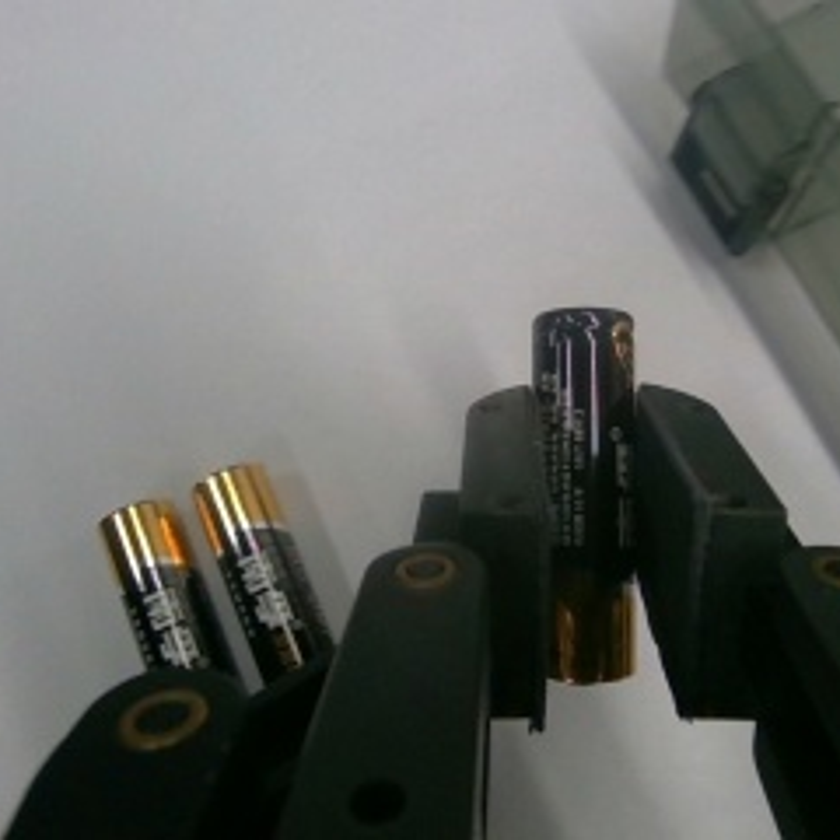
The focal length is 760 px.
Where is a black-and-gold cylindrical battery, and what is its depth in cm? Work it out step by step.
Position in the image: (281, 614)
Opposite edges: (225, 584), (299, 554)
Span in pixels = √((299 − 225)² + (584 − 554)²) = 80 px
Actual span ≈ 1.4 cm
Depth = focal length × actual span ÷ span in pixels = 760 × 1.4 ÷ 80 = 13.3 cm
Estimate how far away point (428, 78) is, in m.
0.177
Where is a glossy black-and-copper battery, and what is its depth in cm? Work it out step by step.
Position in the image: (582, 337)
Opposite edges: (580, 308), (597, 679)
Span in pixels = √((597 − 580)² + (679 − 308)²) = 371 px
Actual span ≈ 4.7 cm
Depth = focal length × actual span ÷ span in pixels = 760 × 4.7 ÷ 371 = 9.6 cm
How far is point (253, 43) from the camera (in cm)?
18.1
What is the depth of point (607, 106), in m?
0.174
